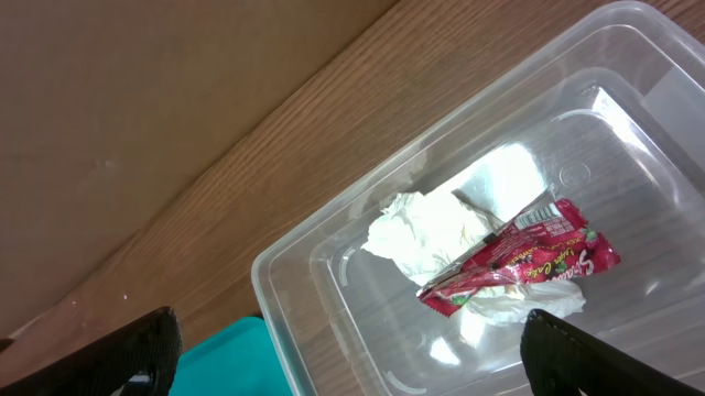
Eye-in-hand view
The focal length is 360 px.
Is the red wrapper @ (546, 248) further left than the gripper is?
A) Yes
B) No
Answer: B)
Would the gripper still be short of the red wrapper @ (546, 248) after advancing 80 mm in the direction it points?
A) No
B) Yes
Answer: B)
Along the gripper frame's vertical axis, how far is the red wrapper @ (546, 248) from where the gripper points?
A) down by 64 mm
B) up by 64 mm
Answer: A)
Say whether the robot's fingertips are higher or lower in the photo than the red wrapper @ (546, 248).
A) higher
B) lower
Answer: B)
